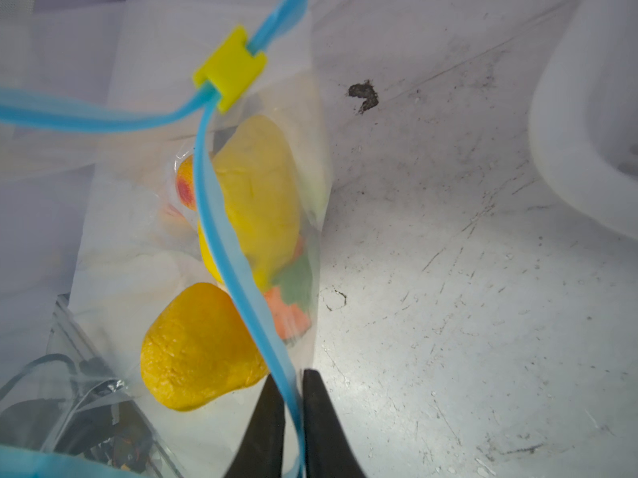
As for point 346,49 and point 441,364, the farther away is point 346,49.
The 3D distance between point 317,406 and point 401,271 comes to 6.2 inches.
Point 346,49 and point 538,410 are 11.3 inches apart.
The depth of point 301,421 is 3.0 inches.
